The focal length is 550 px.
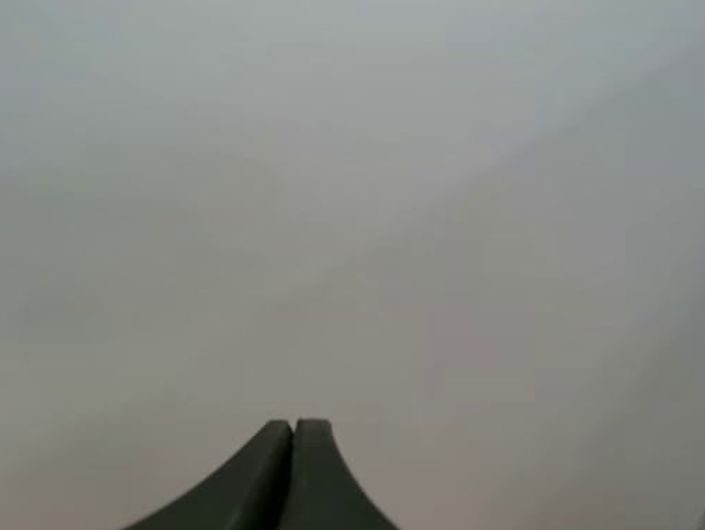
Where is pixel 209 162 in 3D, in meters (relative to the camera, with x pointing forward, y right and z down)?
(0.388, -0.100, -0.072)

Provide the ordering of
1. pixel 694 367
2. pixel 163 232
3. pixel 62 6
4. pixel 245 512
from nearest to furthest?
pixel 245 512 → pixel 62 6 → pixel 163 232 → pixel 694 367

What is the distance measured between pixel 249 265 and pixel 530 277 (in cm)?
22.1

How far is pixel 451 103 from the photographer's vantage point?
37.8cm

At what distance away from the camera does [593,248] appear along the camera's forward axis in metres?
0.423

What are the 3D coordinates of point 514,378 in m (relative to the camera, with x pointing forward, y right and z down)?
(0.468, 0.141, 0.100)

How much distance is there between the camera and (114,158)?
1.262 feet

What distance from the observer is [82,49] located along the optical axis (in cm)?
35.6

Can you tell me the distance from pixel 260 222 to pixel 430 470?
285 millimetres

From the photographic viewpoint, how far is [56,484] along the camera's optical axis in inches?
19.67

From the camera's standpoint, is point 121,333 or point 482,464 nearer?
point 121,333

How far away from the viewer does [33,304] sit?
42.7 cm

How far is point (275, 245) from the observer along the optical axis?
41.5 cm

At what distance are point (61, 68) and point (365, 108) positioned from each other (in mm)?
200

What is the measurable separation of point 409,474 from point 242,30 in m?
0.400

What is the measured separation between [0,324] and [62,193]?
0.424 feet

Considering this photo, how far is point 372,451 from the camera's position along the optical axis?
0.495m

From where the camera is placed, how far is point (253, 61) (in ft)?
1.188

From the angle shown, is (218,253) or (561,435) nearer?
(218,253)

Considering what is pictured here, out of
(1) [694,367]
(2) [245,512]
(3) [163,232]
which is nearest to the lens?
(2) [245,512]

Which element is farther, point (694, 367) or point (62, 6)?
point (694, 367)

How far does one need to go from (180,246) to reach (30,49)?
0.156 m

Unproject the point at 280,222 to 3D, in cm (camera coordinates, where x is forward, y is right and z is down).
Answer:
(40.8, -5.4, -3.1)
